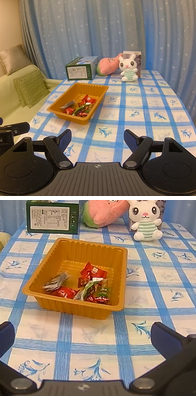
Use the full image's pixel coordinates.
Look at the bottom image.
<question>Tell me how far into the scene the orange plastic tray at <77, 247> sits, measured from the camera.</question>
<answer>63.3 centimetres</answer>
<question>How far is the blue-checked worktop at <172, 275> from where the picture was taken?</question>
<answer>62.3 centimetres</answer>
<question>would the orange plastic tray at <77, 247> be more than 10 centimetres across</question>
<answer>Yes</answer>
